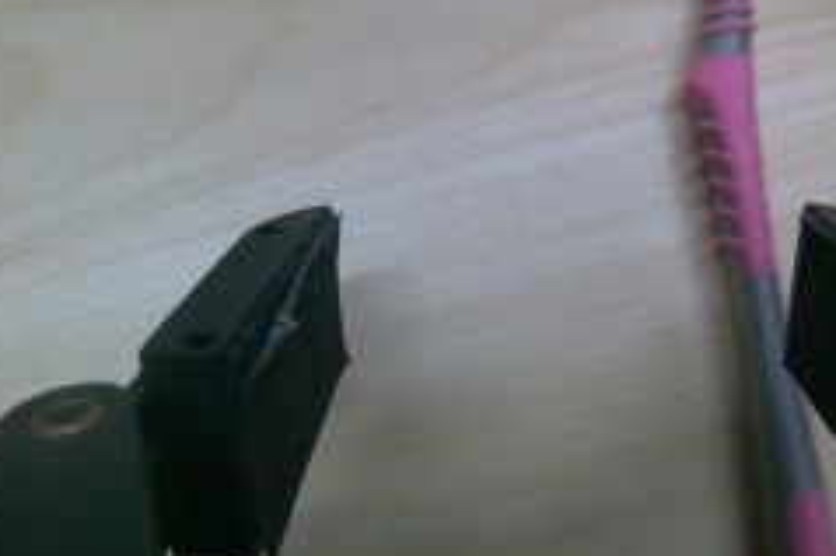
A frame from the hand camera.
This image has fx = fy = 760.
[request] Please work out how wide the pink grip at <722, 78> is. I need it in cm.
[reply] 1.0 cm
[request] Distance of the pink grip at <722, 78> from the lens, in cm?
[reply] 12.4 cm
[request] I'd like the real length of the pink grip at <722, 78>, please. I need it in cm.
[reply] 3.2 cm
